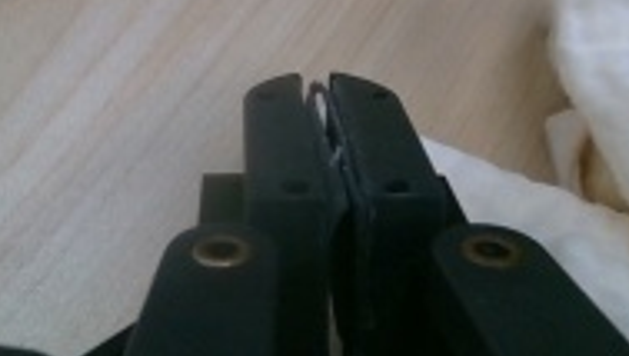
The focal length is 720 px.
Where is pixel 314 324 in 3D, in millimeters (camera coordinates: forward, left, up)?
(81, 0, -16)

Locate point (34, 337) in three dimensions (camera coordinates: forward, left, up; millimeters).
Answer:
(101, 39, -22)

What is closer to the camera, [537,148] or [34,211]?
[34,211]

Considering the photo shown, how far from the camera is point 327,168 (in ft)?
0.283

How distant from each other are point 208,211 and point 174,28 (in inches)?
2.15

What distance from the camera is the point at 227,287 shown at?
2.66 inches

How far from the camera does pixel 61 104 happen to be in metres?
0.116

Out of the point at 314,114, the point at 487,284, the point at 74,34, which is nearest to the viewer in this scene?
the point at 487,284

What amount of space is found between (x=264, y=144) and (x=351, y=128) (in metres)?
0.011

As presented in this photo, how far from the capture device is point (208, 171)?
0.119 meters

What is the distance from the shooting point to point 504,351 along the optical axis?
61 mm

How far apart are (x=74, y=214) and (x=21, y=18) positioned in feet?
0.125

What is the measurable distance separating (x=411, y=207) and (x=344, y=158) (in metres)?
0.013

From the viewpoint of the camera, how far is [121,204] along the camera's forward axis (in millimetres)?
113

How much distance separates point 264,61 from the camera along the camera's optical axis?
0.132 metres

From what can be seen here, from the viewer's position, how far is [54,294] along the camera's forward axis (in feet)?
0.342

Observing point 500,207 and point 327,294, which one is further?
point 500,207

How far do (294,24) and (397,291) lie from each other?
0.072 metres

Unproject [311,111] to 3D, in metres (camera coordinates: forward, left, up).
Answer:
(0.096, 0.001, 0.009)

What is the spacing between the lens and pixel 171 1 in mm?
131

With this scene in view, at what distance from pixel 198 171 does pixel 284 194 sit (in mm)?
44

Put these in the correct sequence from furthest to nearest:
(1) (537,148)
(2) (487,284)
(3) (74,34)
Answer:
(1) (537,148)
(3) (74,34)
(2) (487,284)
